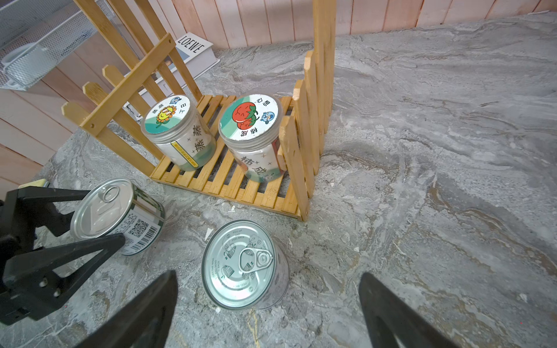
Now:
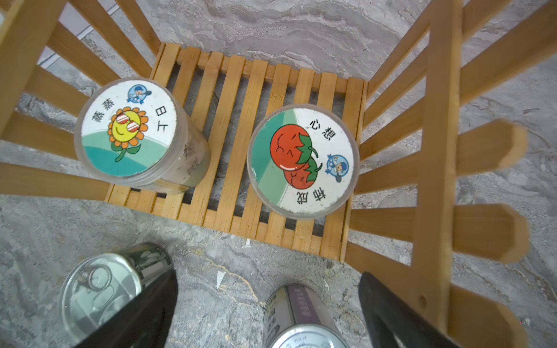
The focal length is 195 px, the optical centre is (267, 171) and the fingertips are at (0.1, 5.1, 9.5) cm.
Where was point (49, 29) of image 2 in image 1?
[144, 76]
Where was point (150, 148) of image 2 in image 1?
[173, 120]
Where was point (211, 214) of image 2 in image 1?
[209, 183]
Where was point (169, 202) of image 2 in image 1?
[185, 176]
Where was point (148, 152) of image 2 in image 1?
[171, 122]
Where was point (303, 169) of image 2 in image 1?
[248, 120]
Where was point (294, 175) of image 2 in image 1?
[242, 124]
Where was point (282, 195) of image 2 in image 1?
[233, 133]
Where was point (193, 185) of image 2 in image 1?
[200, 164]
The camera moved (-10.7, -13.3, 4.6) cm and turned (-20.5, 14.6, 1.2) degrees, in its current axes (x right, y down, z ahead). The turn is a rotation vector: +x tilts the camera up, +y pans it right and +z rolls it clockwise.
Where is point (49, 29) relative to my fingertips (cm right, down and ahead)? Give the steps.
Same point in image 1: (144, 76)
Lens distortion: small, but non-square pixels can throw off triangulation
Depth by eye ~ 13.7 cm
Right of the camera ~ -15.4 cm
Down from the camera ~ -9.4 cm
Offset = (right, down, depth) - fingertips = (-15.4, -9.4, 13.7) - (0.1, 5.1, 9.5) = (-15.5, -14.5, 4.2) cm
Between the fingers? no
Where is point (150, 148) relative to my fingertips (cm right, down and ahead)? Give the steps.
Same point in image 1: (173, 120)
Lens distortion: small
Without the rotation = (173, 120) rotated by (20.5, -14.6, -1.2) degrees = (68, 15)
Parallax in y = 15 - 148 = -133 px
Pixels from centre = 15 - 171 = -156 px
Depth = (focal length * move down - pixels from centre * move ahead) / parallax = (195 * (-13.3) - (-156) * 4.6) / (-133) = (-2593.5 - (-717.6)) / (-133) = -1875.9 / (-133) = 14.1 cm
Right of the camera = (x - centre x) * depth / focal length = (150 - 267) * 14.1 / 195 = -8.5 cm
Down from the camera = (y - centre y) * depth / focal length = (148 - 171) * 14.1 / 195 = -1.7 cm
Offset = (right, down, depth) - fingertips = (-8.5, -1.7, 14.1) - (0.1, 5.1, 9.5) = (-8.6, -6.8, 4.6) cm
Between the fingers? no
